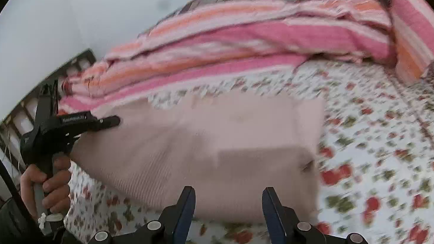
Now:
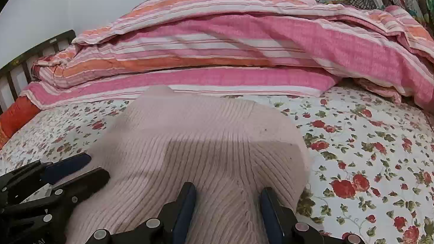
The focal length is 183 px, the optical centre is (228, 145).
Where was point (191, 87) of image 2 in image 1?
[211, 77]
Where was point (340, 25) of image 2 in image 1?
[302, 19]
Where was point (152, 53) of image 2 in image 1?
[179, 60]
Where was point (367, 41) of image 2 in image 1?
[321, 26]
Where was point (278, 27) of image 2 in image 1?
[259, 31]
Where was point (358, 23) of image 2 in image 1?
[314, 14]
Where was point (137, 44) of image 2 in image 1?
[166, 54]
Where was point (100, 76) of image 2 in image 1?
[134, 82]
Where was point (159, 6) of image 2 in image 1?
[176, 25]
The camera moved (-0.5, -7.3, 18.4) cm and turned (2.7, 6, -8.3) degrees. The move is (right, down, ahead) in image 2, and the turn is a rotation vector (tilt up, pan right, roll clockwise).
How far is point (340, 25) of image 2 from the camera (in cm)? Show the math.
Match in image 1: (302, 19)
Lens distortion: too large to triangulate
Depth by eye ≈ 23.7 cm
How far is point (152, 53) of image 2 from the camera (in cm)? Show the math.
Match in image 1: (179, 60)
Lens distortion: too large to triangulate
Depth by eye ≈ 35.3 cm
